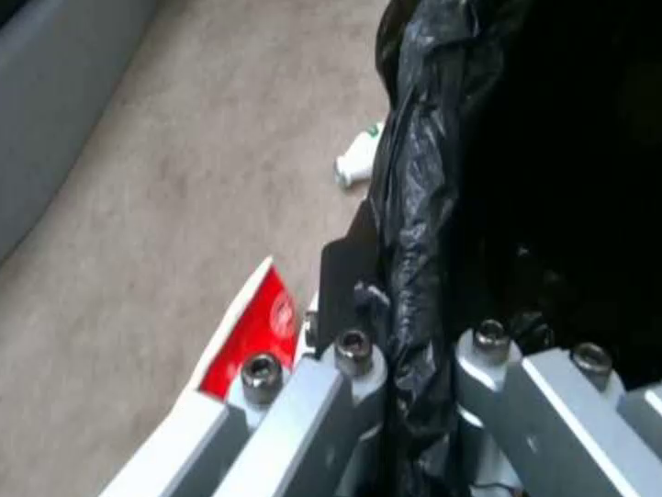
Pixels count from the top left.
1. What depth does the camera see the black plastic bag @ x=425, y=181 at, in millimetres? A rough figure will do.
113 mm
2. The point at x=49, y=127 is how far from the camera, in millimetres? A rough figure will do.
703 mm
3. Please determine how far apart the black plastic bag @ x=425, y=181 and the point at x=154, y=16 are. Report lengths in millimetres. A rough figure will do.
1078 mm
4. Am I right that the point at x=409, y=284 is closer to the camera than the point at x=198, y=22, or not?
yes
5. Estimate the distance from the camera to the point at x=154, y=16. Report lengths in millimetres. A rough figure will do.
1024 mm
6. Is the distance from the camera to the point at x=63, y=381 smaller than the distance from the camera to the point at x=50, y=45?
yes
